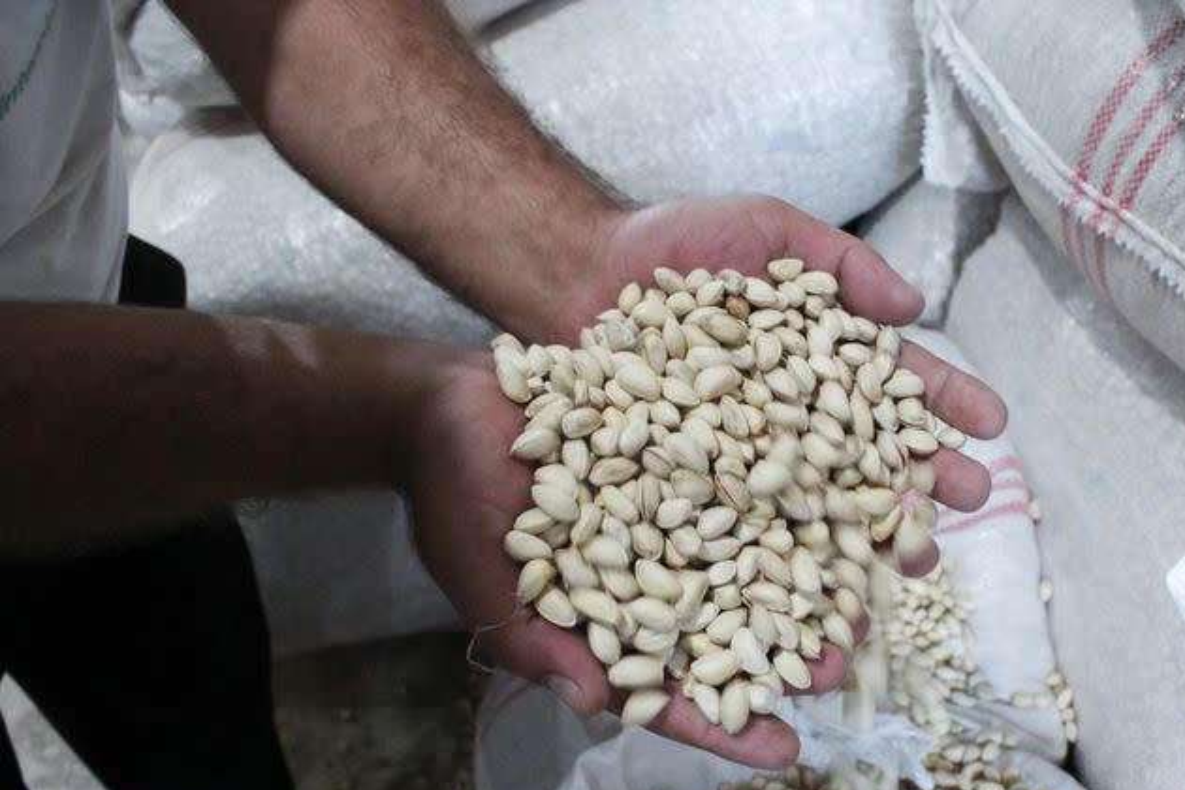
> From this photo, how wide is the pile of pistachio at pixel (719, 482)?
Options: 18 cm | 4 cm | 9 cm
18 cm
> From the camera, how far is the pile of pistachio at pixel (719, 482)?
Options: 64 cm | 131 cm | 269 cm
64 cm
